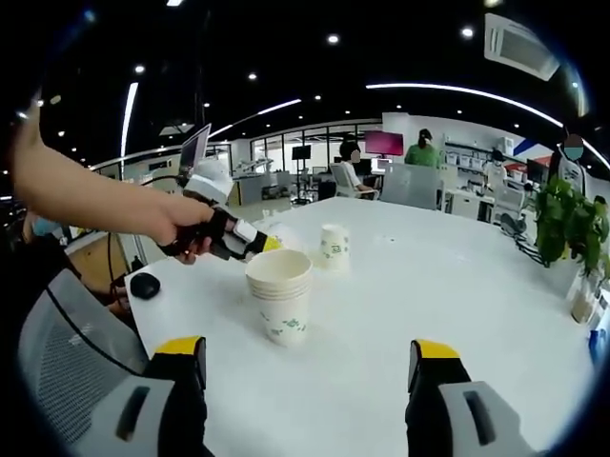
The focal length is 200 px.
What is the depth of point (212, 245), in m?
0.260
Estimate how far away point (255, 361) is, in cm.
20.8
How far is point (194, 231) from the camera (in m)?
0.237
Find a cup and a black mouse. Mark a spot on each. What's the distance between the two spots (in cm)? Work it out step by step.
Cup: pixel (335, 237), depth ~ 38.0 cm
Black mouse: pixel (145, 286), depth ~ 31.8 cm
Gap across the image ~ 40.7 cm
Depth gap = 38.0 - 31.8 = 6.2 cm
Straight-line distance = sqrt(gap across the image**2 + depth gap**2) = sqrt(40.7**2 + 6.2**2) = 41.2 cm
